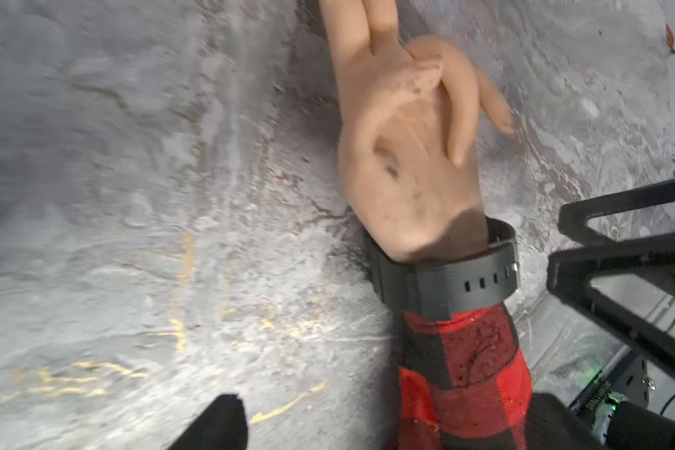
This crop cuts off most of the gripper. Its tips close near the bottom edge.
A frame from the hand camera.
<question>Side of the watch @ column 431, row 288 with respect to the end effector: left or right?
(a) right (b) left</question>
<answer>a</answer>
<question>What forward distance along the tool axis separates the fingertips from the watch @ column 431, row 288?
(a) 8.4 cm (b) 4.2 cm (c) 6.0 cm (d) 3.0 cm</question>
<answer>a</answer>
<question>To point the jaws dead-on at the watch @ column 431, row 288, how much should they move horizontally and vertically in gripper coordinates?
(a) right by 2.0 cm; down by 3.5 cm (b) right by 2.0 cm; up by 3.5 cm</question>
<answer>a</answer>
